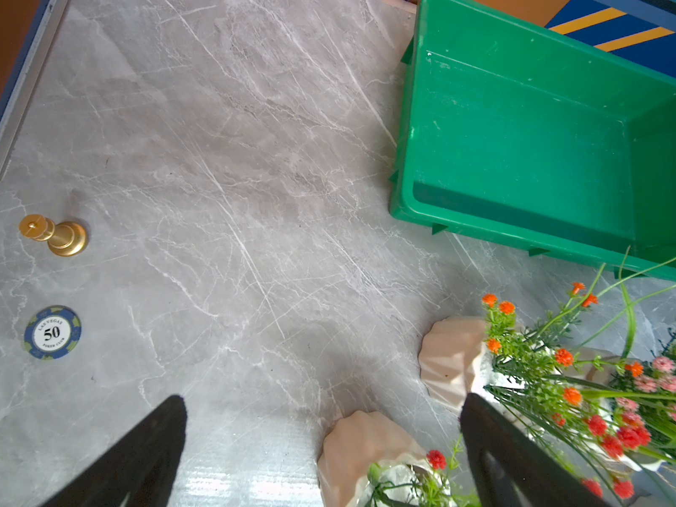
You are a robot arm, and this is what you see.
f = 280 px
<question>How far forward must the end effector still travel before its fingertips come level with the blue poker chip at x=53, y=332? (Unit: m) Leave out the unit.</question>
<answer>0.121</answer>
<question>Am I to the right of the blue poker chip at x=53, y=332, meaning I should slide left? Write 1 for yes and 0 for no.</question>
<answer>1</answer>
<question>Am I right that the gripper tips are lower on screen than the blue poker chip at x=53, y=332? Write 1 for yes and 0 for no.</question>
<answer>1</answer>
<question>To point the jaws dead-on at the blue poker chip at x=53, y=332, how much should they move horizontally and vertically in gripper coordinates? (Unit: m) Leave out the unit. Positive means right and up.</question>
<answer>[-0.229, -0.078]</answer>
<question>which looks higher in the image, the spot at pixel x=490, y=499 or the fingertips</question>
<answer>the fingertips</answer>
